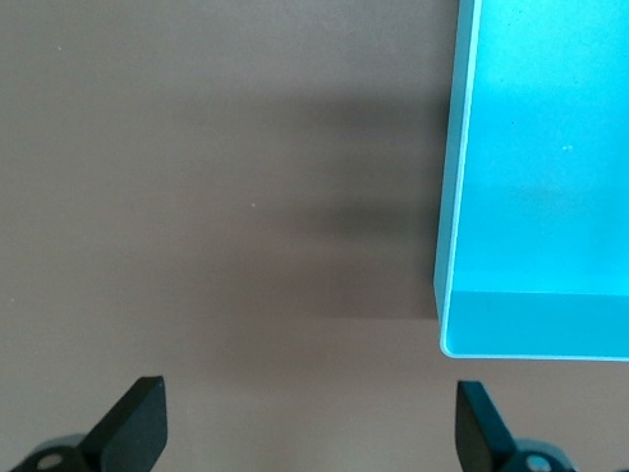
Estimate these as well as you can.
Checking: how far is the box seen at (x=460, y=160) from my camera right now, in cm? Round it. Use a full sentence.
The box seen at (x=460, y=160) sits 35 cm from the camera.
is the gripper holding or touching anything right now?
Nothing, it's empty
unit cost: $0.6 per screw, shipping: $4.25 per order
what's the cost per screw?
Each screw costs $0.6.
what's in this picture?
An open, empty blue bin sits at the upper right on a plain grey-brown surface, with two black gripper fingers at the bottom edge.
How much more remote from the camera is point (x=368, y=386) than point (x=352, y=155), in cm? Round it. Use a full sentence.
The front-to-back separation from point (x=352, y=155) back to point (x=368, y=386) is 10 cm.
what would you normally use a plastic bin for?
Storing or holding items
